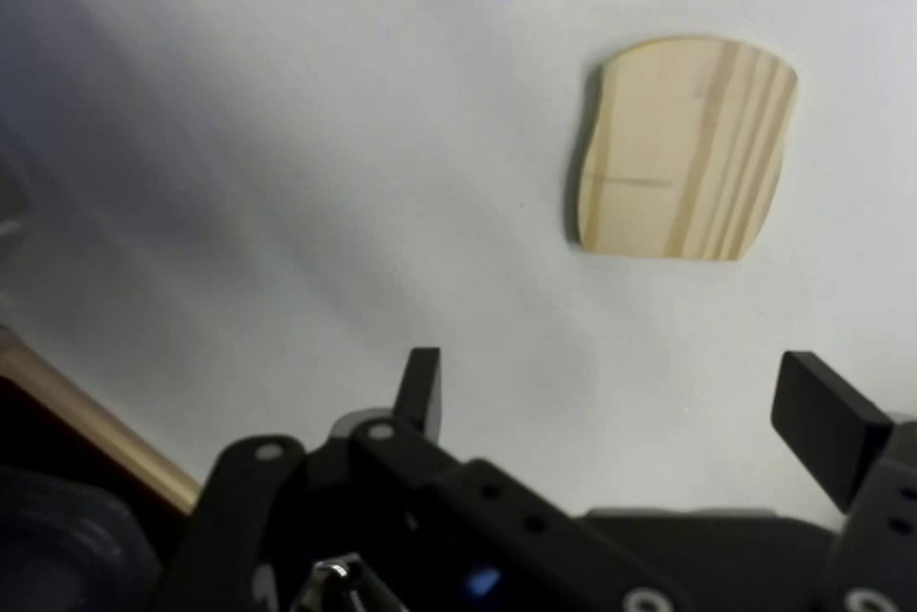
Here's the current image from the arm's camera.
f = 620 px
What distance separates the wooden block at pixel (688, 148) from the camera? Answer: 20.2cm.
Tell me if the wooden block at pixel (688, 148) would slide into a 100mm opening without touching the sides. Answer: Yes.
